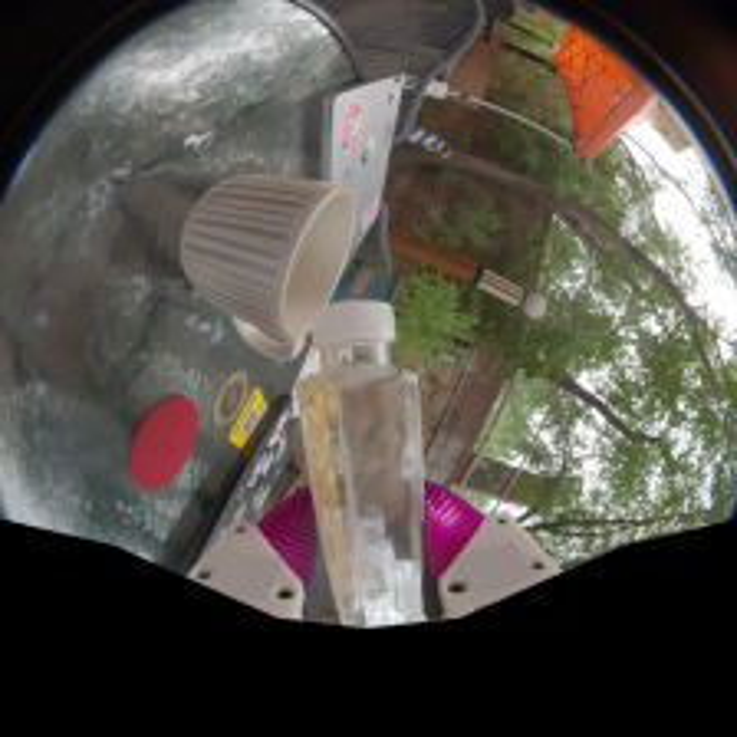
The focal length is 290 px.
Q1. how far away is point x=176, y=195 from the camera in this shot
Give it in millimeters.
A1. 117 mm or so.

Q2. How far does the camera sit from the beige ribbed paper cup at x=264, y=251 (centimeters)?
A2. 12.0 cm or so.

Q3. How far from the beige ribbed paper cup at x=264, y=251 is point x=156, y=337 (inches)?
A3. Close to 4.4 in.

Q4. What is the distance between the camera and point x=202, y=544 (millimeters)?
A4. Looks like 268 mm.

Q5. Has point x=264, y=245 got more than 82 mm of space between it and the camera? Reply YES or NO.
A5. YES

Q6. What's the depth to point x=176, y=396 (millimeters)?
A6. Approximately 199 mm.

